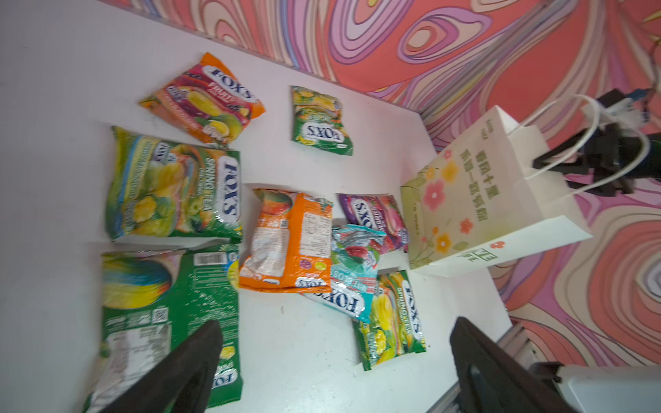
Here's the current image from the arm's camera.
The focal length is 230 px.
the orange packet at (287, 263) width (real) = 0.115 m.
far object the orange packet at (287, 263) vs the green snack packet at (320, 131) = The green snack packet.
